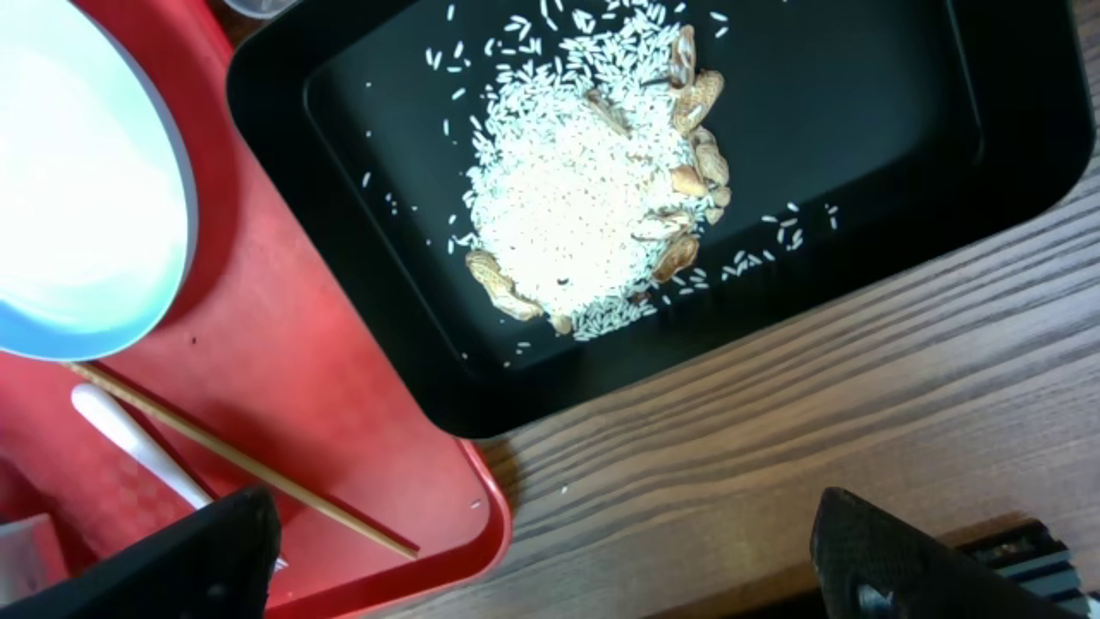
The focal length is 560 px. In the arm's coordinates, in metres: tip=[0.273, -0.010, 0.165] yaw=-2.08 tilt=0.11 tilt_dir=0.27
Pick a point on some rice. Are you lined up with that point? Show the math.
Rice: at (576, 207)
Spot straight below the gripper: (575, 258)
Error right in the image ≈ 0.000 m
Error up in the image ≈ 0.024 m
Image right, in the arm's axes = (cos(yaw), sin(yaw)) = (cos(-2.08), sin(-2.08)) = (-0.487, -0.873)
Image up, in the arm's axes = (-sin(yaw), cos(yaw)) = (0.873, -0.487)
Move = error right * image right + error up * image up = 0.000 * (-0.487, -0.873) + 0.024 * (0.873, -0.487) = (0.021, -0.012) m
Goal = tip + move = (0.273, -0.010) + (0.021, -0.012) = (0.294, -0.022) m
Length of the move = sqrt(0.021^2 + (-0.012)^2) = 0.024 m
Lined up (within 0.02 m)? 0.024 >= 0.02, so no
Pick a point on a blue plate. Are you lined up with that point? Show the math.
Blue plate: at (69, 191)
Spot straight below the gripper: (575, 258)
Error right in the image ≈ -0.244 m
Error up in the image ≈ 0.027 m
Image right, in the arm's axes = (cos(yaw), sin(yaw)) = (cos(-2.08), sin(-2.08)) = (-0.487, -0.873)
Image up, in the arm's axes = (-sin(yaw), cos(yaw)) = (0.873, -0.487)
Move = error right * image right + error up * image up = -0.244 * (-0.487, -0.873) + 0.027 * (0.873, -0.487) = (0.142, 0.200) m
Goal = tip + move = (0.273, -0.010) + (0.142, 0.200) = (0.415, 0.190) m
Length of the move = sqrt(0.142^2 + 0.200^2) = 0.245 m
Lined up (within 0.02 m)? 0.245 >= 0.02, so no
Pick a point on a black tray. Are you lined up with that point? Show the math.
Black tray: at (963, 157)
Spot straight below the gripper: (575, 258)
Error right in the image ≈ 0.156 m
Error up in the image ≈ 0.046 m
Image right, in the arm's axes = (cos(yaw), sin(yaw)) = (cos(-2.08), sin(-2.08)) = (-0.487, -0.873)
Image up, in the arm's axes = (-sin(yaw), cos(yaw)) = (0.873, -0.487)
Move = error right * image right + error up * image up = 0.156 * (-0.487, -0.873) + 0.046 * (0.873, -0.487) = (-0.036, -0.159) m
Goal = tip + move = (0.273, -0.010) + (-0.036, -0.159) = (0.237, -0.169) m
Length of the move = sqrt((-0.036)^2 + (-0.159)^2) = 0.163 m
Lined up (within 0.02 m)? 0.163 >= 0.02, so no
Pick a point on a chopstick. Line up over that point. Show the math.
Chopstick: at (243, 465)
Spot straight below the gripper: (575, 258)
Error right in the image ≈ -0.189 m
Error up in the image ≈ -0.129 m
Image right, in the arm's axes = (cos(yaw), sin(yaw)) = (cos(-2.08), sin(-2.08)) = (-0.487, -0.873)
Image up, in the arm's axes = (-sin(yaw), cos(yaw)) = (0.873, -0.487)
Move = error right * image right + error up * image up = -0.189 * (-0.487, -0.873) + (-0.129) * (0.873, -0.487) = (-0.021, 0.228) m
Goal = tip + move = (0.273, -0.010) + (-0.021, 0.228) = (0.252, 0.218) m
Length of the move = sqrt((-0.021)^2 + 0.228^2) = 0.229 m
Already lined up (within 0.02 m)? 0.229 >= 0.02, so no
